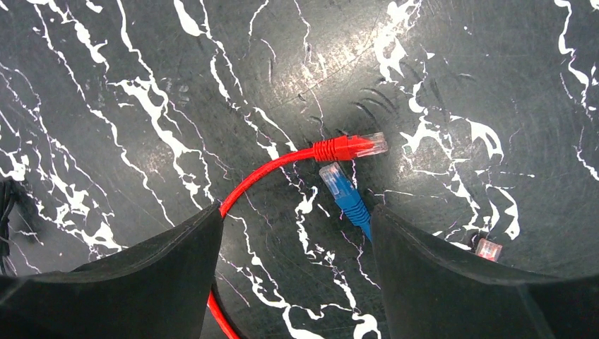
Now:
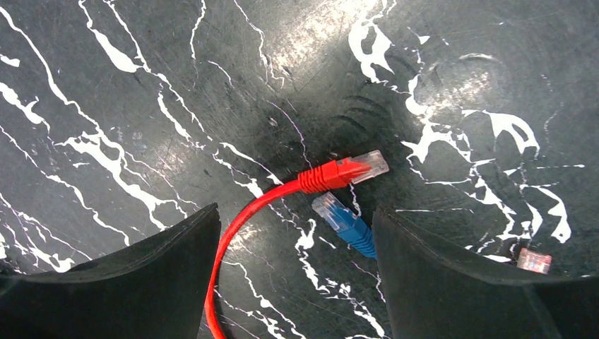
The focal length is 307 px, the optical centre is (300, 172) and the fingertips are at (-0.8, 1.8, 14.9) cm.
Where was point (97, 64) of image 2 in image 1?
[167, 23]
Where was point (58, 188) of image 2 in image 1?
[97, 122]
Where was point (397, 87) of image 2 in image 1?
[404, 88]
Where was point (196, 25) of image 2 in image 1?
[258, 9]
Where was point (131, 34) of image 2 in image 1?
[203, 6]
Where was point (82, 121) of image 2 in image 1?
[139, 68]
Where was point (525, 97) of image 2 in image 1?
[498, 114]
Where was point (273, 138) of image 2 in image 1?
[298, 111]
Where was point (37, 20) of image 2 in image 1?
out of view
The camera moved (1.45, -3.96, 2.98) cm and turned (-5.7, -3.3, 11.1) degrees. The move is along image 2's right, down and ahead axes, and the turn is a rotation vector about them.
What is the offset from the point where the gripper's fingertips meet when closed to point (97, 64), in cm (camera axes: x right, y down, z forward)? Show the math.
In image 1: (167, 23)
Lens distortion: small
Without the rotation = (167, 23) rotated by (5.7, 3.3, -11.1) degrees = (152, 16)
Disparity in x = 152 - 97 = 55 px
Pixels from centre = 152 - 300 = -148 px
Depth = (focal length · move right - pixels from centre · move ahead) / disparity = (307 · 1.45 - (-148) · 2.98) / 55 = (445.15 - (-441.04)) / 55 = 886.19 / 55 = 16.1 cm
Right of the camera ≈ -10.8 cm
Down from the camera ≈ -5.8 cm
From the fingertips = (right, down, depth) - fingertips = (-10.8, -5.8, 16.1) - (-0.8, 1.8, 14.9) = (-10.0, -7.6, 1.2) cm
Would closing now pinch that exact spot? no
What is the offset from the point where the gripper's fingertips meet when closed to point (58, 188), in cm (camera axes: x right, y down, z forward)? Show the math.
In image 1: (97, 122)
Lens distortion: small
Without the rotation = (97, 122) rotated by (5.7, 3.3, -11.1) degrees = (110, 131)
Disparity in y = 131 - 188 = -57 px
Pixels from centre = 131 - 172 = -41 px
Depth = (focal length · move down - pixels from centre · move ahead) / disparity = (307 · (-3.96) - (-41) · 2.98) / (-57) = (-1215.72 - (-122.18)) / (-57) = -1093.54 / (-57) = 19.2 cm
Right of the camera ≈ -15.3 cm
Down from the camera ≈ 1.0 cm
From the fingertips = (right, down, depth) - fingertips = (-15.3, 1.0, 19.2) - (-0.8, 1.8, 14.9) = (-14.5, -0.8, 4.3) cm
Would closing now pinch that exact spot? no
